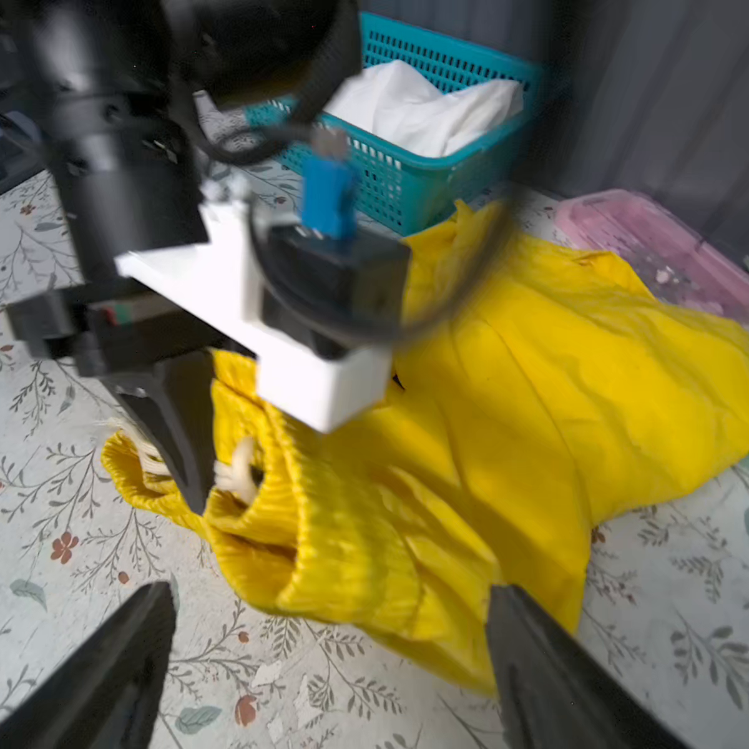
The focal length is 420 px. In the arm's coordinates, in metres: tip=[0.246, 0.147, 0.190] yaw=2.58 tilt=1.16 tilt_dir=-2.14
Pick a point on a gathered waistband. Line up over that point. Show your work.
Gathered waistband: pixel (336, 519)
Spot straight below the gripper: (331, 688)
Gap right in the image ~ 0.000 m
Gap up in the image ~ 0.026 m
Image right, in the arm's axes = (cos(yaw), sin(yaw)) = (cos(2.58), sin(2.58)) = (-0.846, 0.533)
Image up, in the arm's axes = (-sin(yaw), cos(yaw)) = (-0.533, -0.846)
Move = gap right * image right + gap up * image up = 0.000 * (-0.846, 0.533) + 0.026 * (-0.533, -0.846) = (-0.014, -0.022) m
New position = tip + move = (0.246, 0.147) + (-0.014, -0.022) = (0.232, 0.125) m
Distance to move = sqrt((-0.014)**2 + (-0.022)**2) = 0.026 m
Lined up before moving (within 0.02 m)? 0.026 >= 0.02, so no
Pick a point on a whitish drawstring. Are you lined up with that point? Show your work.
Whitish drawstring: pixel (243, 466)
Spot straight below the gripper: (331, 688)
Gap right in the image ~ -0.034 m
Gap up in the image ~ 0.052 m
Image right, in the arm's axes = (cos(yaw), sin(yaw)) = (cos(2.58), sin(2.58)) = (-0.846, 0.533)
Image up, in the arm's axes = (-sin(yaw), cos(yaw)) = (-0.533, -0.846)
Move = gap right * image right + gap up * image up = -0.034 * (-0.846, 0.533) + 0.052 * (-0.533, -0.846) = (0.001, -0.062) m
New position = tip + move = (0.246, 0.147) + (0.001, -0.062) = (0.247, 0.085) m
Distance to move = sqrt(0.001**2 + (-0.062)**2) = 0.062 m
Lined up (within 0.02 m)? 0.062 >= 0.02, so no
